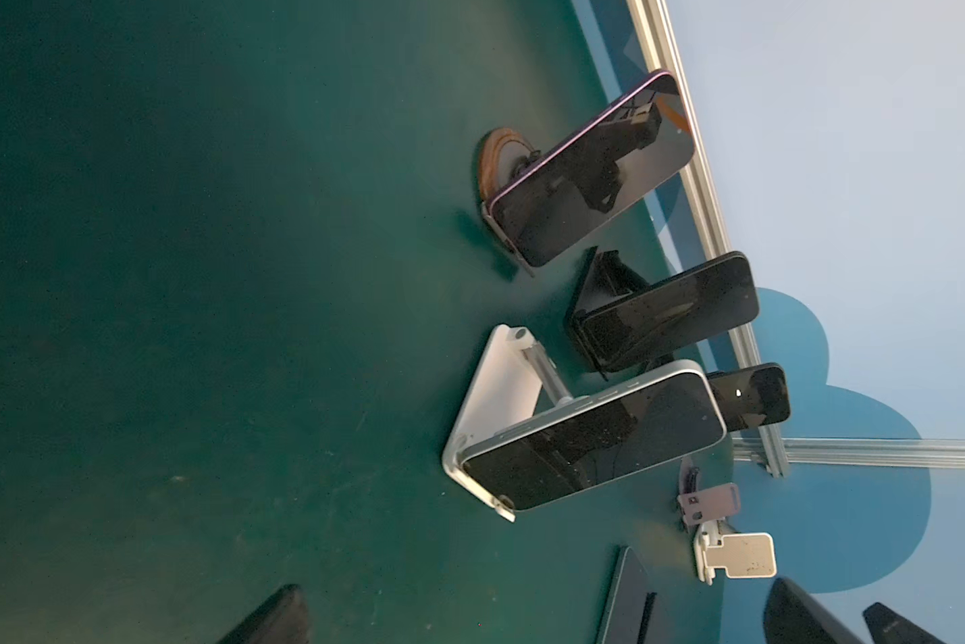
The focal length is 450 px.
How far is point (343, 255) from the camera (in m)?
0.232
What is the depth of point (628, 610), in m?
0.444
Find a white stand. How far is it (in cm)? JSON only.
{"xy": [516, 369], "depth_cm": 32.6}
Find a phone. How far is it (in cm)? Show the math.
Location: (634, 146)
Edges: (503, 242), (684, 108)
Size in pixels = sqrt((684 - 503)^2 + (242 - 108)^2) = 225 px
Real size ≈ 14.6 cm
Depth = focal length * real size / size in pixels = 450 * 14.6 / 225 = 29.2 cm
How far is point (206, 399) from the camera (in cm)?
17.8
